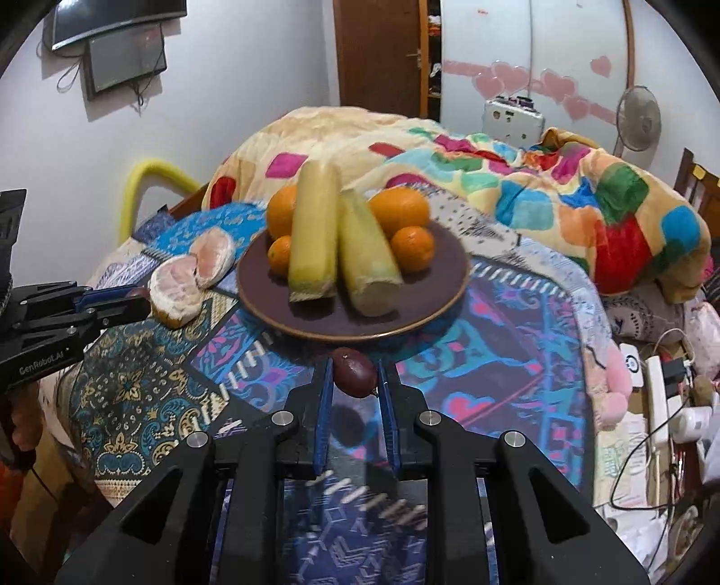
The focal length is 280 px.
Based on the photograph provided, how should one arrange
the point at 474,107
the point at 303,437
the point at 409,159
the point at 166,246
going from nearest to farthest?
the point at 303,437
the point at 166,246
the point at 409,159
the point at 474,107

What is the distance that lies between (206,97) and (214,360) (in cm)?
161.6

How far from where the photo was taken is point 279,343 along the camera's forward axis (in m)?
0.189

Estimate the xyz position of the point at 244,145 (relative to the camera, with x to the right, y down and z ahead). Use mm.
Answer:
(-308, -439, 668)

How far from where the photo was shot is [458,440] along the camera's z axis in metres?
0.063

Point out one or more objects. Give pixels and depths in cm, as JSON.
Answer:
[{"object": "brown plate", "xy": [432, 311], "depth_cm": 17.4}, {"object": "multicoloured blanket", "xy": [563, 198], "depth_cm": 43.0}]

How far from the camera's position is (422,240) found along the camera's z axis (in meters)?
0.211

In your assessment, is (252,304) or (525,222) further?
(525,222)

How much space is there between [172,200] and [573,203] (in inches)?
62.72

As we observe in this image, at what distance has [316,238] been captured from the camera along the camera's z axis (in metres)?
0.189

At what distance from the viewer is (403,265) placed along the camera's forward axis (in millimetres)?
217

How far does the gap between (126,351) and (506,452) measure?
0.272 meters

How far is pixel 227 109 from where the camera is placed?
49.21 inches

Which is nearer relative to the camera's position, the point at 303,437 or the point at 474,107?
the point at 303,437

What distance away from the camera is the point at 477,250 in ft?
0.805

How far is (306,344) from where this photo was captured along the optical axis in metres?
0.188

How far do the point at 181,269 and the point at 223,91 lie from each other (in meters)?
1.599

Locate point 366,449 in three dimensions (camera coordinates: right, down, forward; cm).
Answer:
(0.8, 8.1, 13.4)
